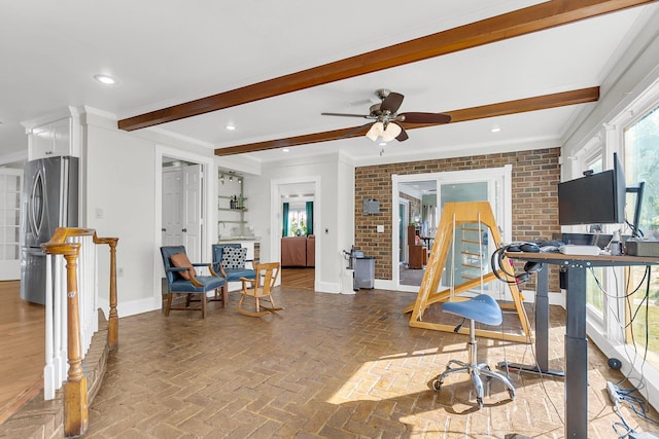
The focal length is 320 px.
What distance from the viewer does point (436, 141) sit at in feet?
16.3

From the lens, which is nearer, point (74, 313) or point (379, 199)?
point (74, 313)

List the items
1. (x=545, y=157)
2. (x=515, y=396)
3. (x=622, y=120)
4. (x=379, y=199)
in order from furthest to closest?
(x=379, y=199)
(x=545, y=157)
(x=622, y=120)
(x=515, y=396)

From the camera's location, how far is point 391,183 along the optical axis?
593 centimetres

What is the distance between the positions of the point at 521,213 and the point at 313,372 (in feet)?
13.7

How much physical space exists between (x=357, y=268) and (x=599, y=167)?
3.74 metres

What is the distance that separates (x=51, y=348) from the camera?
1.82 m

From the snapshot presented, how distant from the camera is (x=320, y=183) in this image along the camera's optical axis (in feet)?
19.0

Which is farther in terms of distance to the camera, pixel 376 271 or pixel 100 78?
pixel 376 271

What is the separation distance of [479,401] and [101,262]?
13.6 ft

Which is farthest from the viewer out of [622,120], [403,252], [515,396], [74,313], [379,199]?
[403,252]

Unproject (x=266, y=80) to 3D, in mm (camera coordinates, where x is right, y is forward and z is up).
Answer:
(-577, 2883, 1266)

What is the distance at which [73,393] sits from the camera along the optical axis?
5.78 ft

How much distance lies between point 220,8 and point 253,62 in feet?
2.10

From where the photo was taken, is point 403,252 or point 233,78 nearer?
point 233,78

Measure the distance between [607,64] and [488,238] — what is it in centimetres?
295

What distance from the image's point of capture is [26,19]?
2102 millimetres

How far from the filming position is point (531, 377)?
248cm

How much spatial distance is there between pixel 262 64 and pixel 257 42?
32 cm

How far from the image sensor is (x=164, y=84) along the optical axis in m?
3.05

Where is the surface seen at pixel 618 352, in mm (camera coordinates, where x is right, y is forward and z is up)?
(2398, 2629, -1103)

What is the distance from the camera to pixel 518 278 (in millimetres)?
2094

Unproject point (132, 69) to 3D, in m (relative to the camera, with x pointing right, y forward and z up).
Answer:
(-1.72, 2.76, 1.31)
